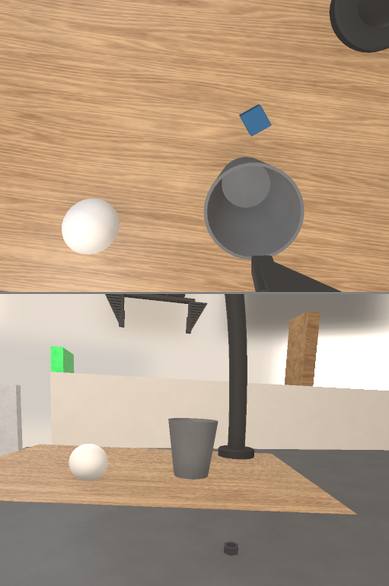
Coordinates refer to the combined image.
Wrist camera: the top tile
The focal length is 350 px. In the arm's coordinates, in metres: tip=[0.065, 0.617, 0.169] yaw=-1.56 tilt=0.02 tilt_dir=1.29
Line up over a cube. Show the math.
Cube: at (255, 120)
Where the gripper would land: (185, 158)
Gap right in the image ≈ 0.078 m
Gap up in the image ≈ 0.045 m
Image right, in the arm's axes = (cos(yaw), sin(yaw)) = (cos(-1.56), sin(-1.56)) = (0.011, -1.000)
Image up, in the arm's axes = (-sin(yaw), cos(yaw)) = (1.000, 0.011)
Move = gap right × image right + gap up × image up = 0.078 × (0.011, -1.000) + 0.045 × (1.000, 0.011) = (0.046, -0.078) m
Goal = tip + move = (0.065, 0.617) + (0.046, -0.078) = (0.111, 0.539) m
Length of the move = √(0.046² + (-0.078)²) = 0.091 m
Lined up already (within 0.02 m)? 0.091 ≥ 0.02, so no
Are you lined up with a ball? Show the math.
Ball: at (90, 226)
Where the gripper would land: (185, 158)
Gap right in the image ≈ -0.092 m
Gap up in the image ≈ -0.060 m
Image right, in the arm's axes = (cos(yaw), sin(yaw)) = (cos(-1.56), sin(-1.56)) = (0.011, -1.000)
Image up, in the arm's axes = (-sin(yaw), cos(yaw)) = (1.000, 0.011)
Move = gap right × image right + gap up × image up = -0.092 × (0.011, -1.000) + (-0.060) × (1.000, 0.011) = (-0.061, 0.091) m
Goal = tip + move = (0.065, 0.617) + (-0.061, 0.091) = (0.004, 0.708) m
Length of the move = √((-0.061)² + 0.091²) = 0.110 m
Lined up (within 0.02 m)? 0.110 ≥ 0.02, so no
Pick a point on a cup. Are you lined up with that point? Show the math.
Cup: at (253, 209)
Where the gripper would land: (185, 158)
Gap right in the image ≈ 0.078 m
Gap up in the image ≈ -0.058 m
Image right, in the arm's axes = (cos(yaw), sin(yaw)) = (cos(-1.56), sin(-1.56)) = (0.011, -1.000)
Image up, in the arm's axes = (-sin(yaw), cos(yaw)) = (1.000, 0.011)
Move = gap right × image right + gap up × image up = 0.078 × (0.011, -1.000) + (-0.058) × (1.000, 0.011) = (-0.057, -0.079) m
Goal = tip + move = (0.065, 0.617) + (-0.057, -0.079) = (0.008, 0.538) m
Length of the move = √((-0.057)² + (-0.079)²) = 0.097 m
Lined up (within 0.02 m)? 0.097 ≥ 0.02, so no
